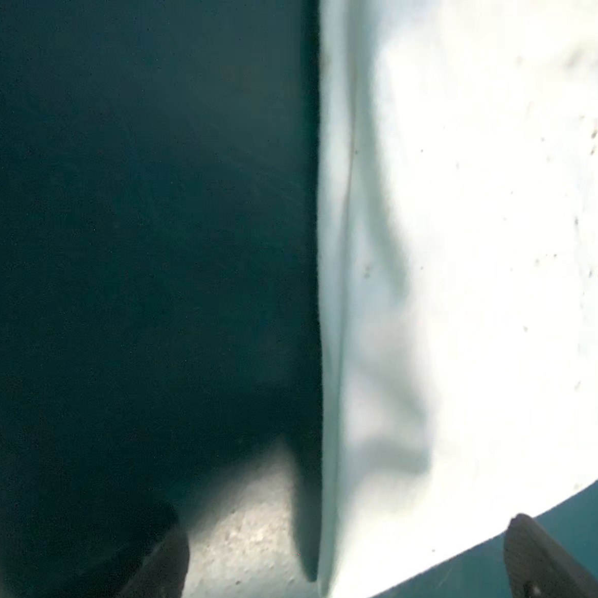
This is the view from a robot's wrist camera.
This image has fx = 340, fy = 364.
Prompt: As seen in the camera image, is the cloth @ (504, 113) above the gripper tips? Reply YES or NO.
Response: YES.

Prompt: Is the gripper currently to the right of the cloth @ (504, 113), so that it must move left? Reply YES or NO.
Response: NO.

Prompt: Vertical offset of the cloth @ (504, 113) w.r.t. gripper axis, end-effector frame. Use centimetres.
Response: Shift 9.5 centimeters up to line up.

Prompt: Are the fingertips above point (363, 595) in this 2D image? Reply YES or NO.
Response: YES.

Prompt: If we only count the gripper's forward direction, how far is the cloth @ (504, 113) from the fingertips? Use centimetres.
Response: About 7.6 centimeters.

